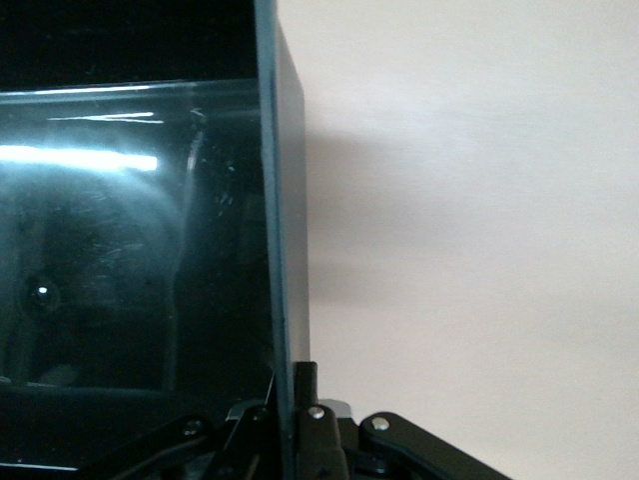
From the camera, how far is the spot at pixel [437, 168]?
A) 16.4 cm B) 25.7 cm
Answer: B) 25.7 cm
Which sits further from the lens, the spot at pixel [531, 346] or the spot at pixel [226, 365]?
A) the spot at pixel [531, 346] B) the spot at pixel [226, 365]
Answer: A) the spot at pixel [531, 346]
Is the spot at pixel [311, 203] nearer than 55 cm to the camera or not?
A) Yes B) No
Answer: A) Yes
